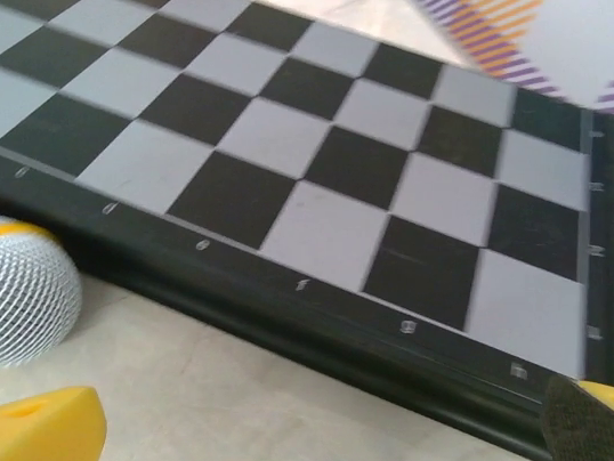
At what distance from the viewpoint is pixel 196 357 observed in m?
0.181

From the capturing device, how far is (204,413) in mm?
169

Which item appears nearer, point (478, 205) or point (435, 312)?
point (435, 312)

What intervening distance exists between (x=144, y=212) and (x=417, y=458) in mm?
140

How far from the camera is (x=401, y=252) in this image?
173 mm

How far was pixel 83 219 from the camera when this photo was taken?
16.8 centimetres

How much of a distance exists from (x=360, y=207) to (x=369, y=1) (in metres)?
0.257

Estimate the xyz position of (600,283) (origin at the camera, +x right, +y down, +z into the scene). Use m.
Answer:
(0.117, 0.021, 0.174)

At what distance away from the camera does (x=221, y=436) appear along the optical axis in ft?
0.542

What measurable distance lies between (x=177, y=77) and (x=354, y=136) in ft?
0.300

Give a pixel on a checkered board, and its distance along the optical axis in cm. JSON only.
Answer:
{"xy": [301, 158], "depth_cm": 19.7}

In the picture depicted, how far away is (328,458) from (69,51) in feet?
0.727

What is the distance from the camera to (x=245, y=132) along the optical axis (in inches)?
7.99

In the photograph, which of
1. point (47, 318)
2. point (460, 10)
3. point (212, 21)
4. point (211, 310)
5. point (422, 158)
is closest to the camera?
point (47, 318)

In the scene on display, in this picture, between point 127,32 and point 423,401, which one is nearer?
point 423,401

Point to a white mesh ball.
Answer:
(5, 294)

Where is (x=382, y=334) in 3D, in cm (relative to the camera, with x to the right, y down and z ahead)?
(2.6, 3.6, 15.3)

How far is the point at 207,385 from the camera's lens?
176 millimetres

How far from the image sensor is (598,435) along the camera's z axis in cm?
7.4
